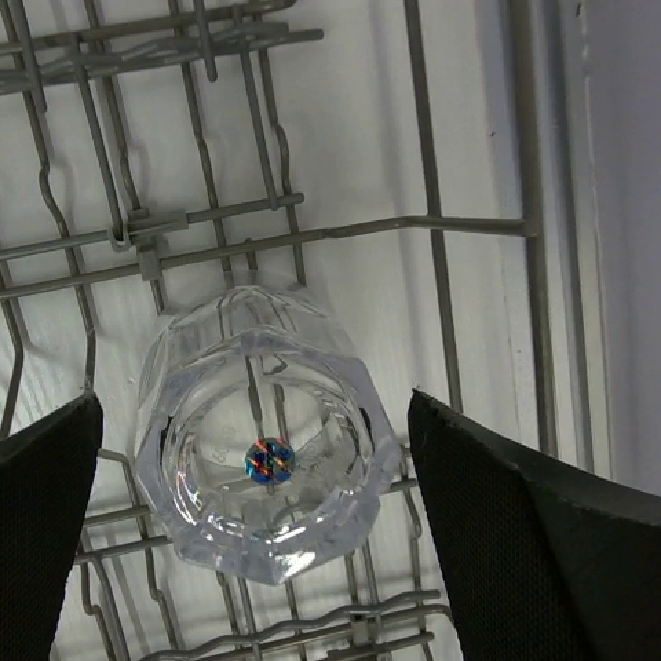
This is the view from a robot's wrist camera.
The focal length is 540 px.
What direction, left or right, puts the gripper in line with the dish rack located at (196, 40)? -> left
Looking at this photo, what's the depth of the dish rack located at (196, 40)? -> 19.4 centimetres
